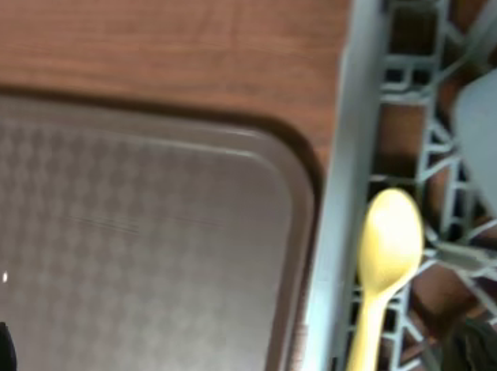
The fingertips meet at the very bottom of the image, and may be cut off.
How far must the arm move sideways so the gripper is aligned with the yellow spoon? Reply in plain English.
=> To be in line with the yellow spoon, the fingertips should slide 85 mm right.
The yellow spoon is how far from the camera? Reply in plain English.
=> The distance between the lens and the yellow spoon is 223 mm.
